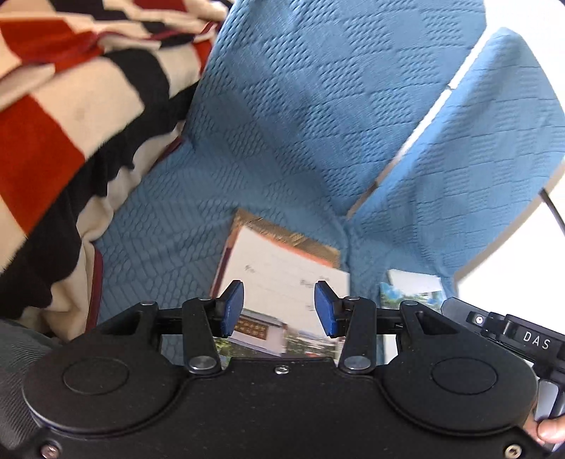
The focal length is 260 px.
**The striped blanket at <71, 117> is how far from the camera, in cm?**
17.7

**Need depth of point <199, 133> from the camera. In cm, please.**
44.1

**Depth to point <106, 155>, please. In cm, please.**
23.9

**Under 60 cm from the camera, point <437, 76>? Return a boolean.**
True

**Any idea how far the striped blanket at <71, 117> is from point <427, 292>, in cm?**
68.8

**Compute the depth of point <118, 406> in camera coordinates. In cm, please.**
3.7

**I need the actual distance from point <199, 133> to point <437, 76>, not the on-screen one. In cm, please.**
42.6

**Along the optical axis, what's the offset from point <80, 186> to point <427, 292>, in cm?**
30.8

